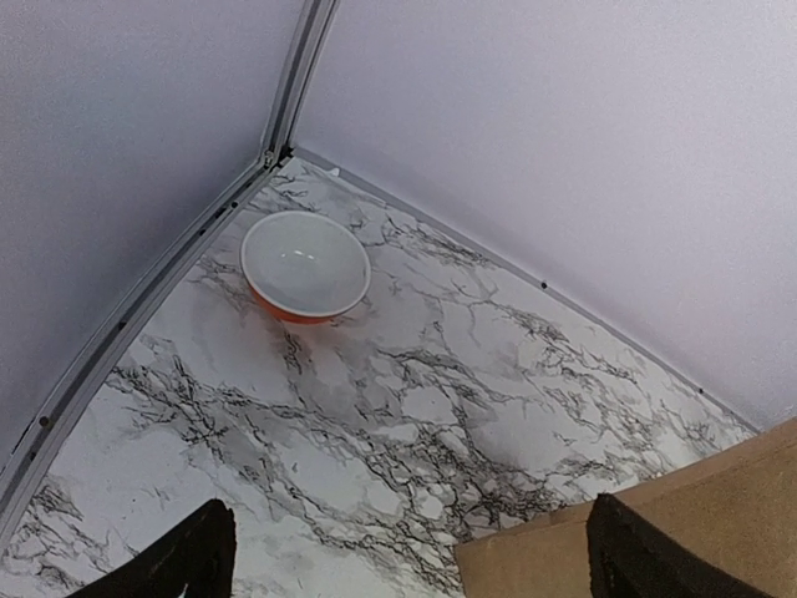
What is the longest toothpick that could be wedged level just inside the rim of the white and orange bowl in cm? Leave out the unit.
10.8
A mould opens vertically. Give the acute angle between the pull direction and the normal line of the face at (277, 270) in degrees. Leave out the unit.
32
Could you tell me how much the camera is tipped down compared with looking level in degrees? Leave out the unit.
47
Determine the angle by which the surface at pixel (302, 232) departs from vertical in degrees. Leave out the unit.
42
